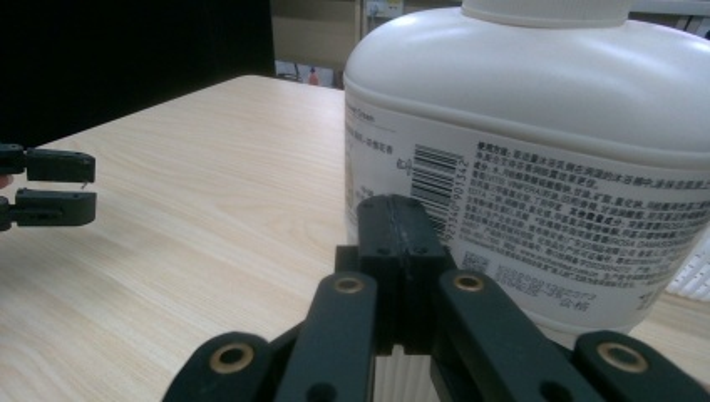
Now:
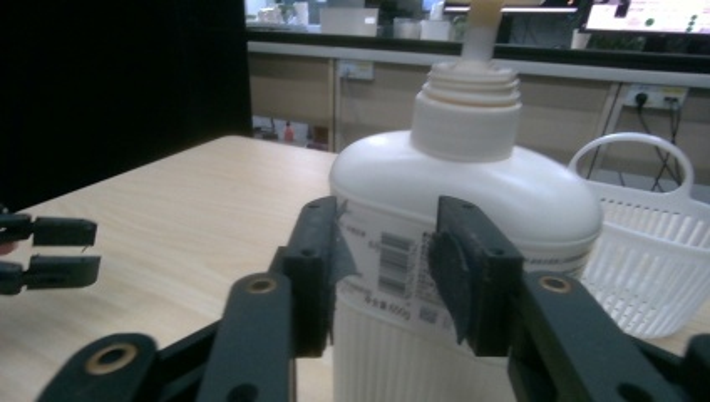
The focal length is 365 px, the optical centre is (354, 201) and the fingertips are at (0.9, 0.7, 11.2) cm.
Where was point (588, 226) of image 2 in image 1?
out of view
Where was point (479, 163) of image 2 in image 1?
[578, 30]
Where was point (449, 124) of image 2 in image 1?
out of view
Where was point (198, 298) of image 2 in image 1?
[208, 241]
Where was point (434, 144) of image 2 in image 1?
[505, 4]
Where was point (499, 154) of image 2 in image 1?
[610, 16]
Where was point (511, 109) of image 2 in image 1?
out of view
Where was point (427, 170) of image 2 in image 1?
[492, 46]
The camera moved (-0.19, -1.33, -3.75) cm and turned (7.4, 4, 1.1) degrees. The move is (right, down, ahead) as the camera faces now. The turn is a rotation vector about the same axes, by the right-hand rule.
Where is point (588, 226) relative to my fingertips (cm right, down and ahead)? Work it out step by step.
Same point in image 1: out of view, so can't triangulate
Depth by eye ≈ 11.4 cm
Right of the camera = (x - centre x) × depth / focal length = (588 - 354) × 11.4 / 365 = 7.3 cm
Down from the camera = (y - centre y) × depth / focal length = (226 - 201) × 11.4 / 365 = 0.8 cm
Offset = (right, down, depth) - fingertips = (7.3, 0.8, 11.4) - (0.9, 0.7, 11.2) = (6.4, 0.1, 0.2) cm
Between the fingers? no
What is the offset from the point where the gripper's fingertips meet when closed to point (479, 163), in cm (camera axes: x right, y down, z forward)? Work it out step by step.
Same point in image 1: (578, 30)
Lens distortion: small
Corrected for the turn = (578, 30) rotated by (-7.4, -4, -1.1) degrees = (532, 86)
Shift in y = 86 - 163 = -77 px
Pixels from centre = 86 - 201 = -115 px
Depth = (focal length × move down - pixels from centre × move ahead) / shift = (365 × (-1.33) - (-115) × (-3.75)) / (-77) = (-485.45 - 431.25) / (-77) = -916.7 / (-77) = 11.9 cm
Right of the camera = (x - centre x) × depth / focal length = (479 - 354) × 11.9 / 365 = 4.1 cm
Down from the camera = (y - centre y) × depth / focal length = (163 - 201) × 11.9 / 365 = -1.2 cm
Offset = (right, down, depth) - fingertips = (4.1, -1.2, 11.9) - (0.9, 0.7, 11.2) = (3.2, -1.9, 0.7) cm
Between the fingers? maybe
